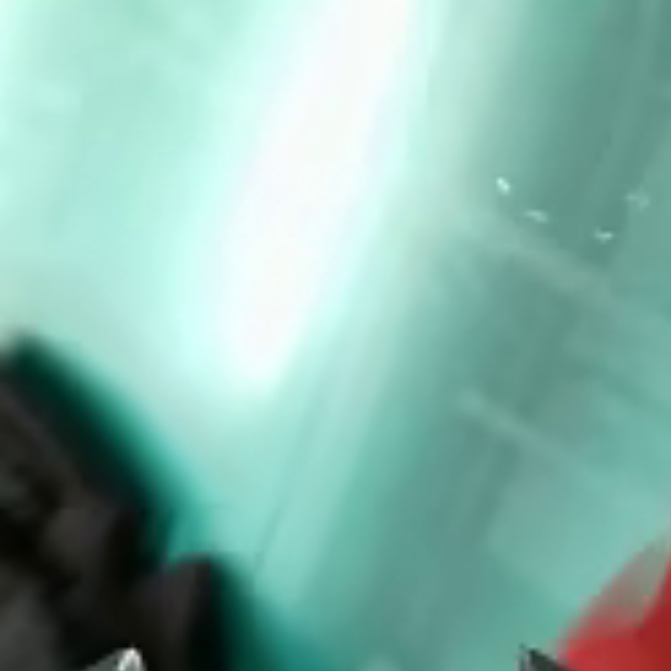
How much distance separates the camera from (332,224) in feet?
1.102

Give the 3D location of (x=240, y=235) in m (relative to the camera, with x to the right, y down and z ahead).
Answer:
(-0.027, -0.029, 0.363)

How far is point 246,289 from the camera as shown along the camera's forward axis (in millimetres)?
360

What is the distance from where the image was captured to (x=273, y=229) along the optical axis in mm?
353

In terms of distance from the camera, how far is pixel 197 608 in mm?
354

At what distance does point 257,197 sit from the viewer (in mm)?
359

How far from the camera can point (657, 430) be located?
26.1 centimetres

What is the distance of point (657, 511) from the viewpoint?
0.850 ft

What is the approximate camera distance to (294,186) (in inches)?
13.70

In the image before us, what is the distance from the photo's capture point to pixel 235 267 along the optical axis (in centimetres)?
36.4
